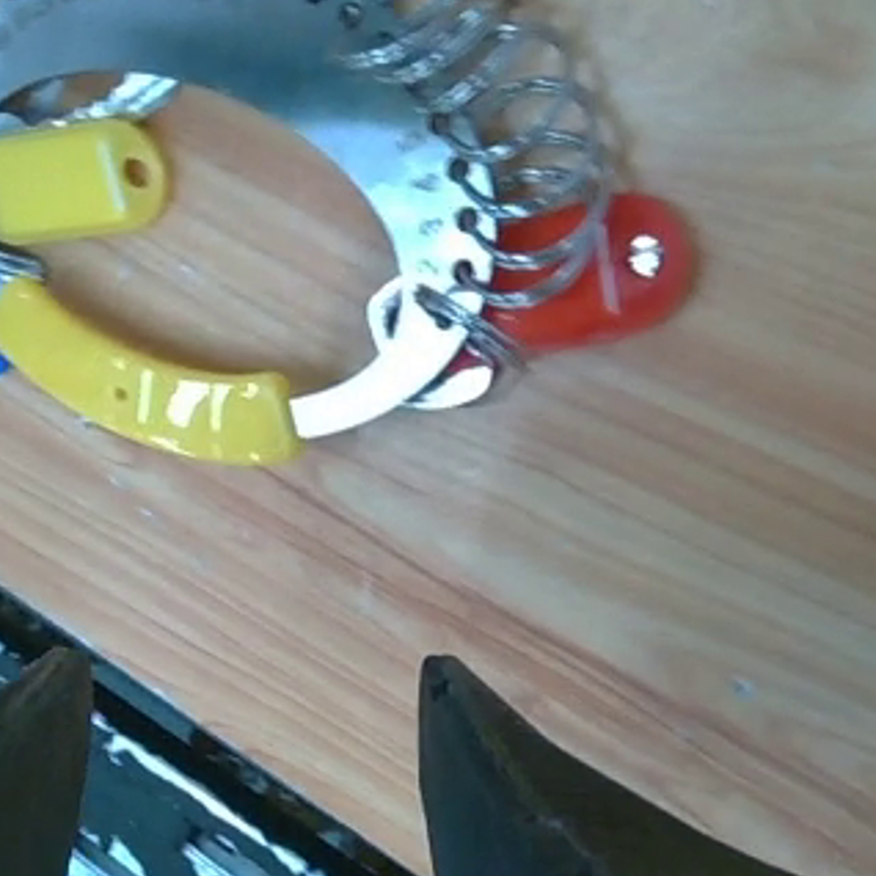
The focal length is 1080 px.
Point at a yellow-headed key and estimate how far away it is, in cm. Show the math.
Location: (89, 177)
Edge pixels: (57, 125), (73, 237)
Span in the image = sqrt((73 - 57)**2 + (237 - 125)**2) = 113 px
Physical span ~ 2.2 cm
Distance from the camera = focal length * physical span / span in the image = 1080 * 2.2 / 113 = 21.0 cm
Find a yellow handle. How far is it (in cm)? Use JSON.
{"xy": [191, 411], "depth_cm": 20.7}
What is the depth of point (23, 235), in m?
0.226
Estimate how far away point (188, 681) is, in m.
0.252
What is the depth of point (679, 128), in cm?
16.1
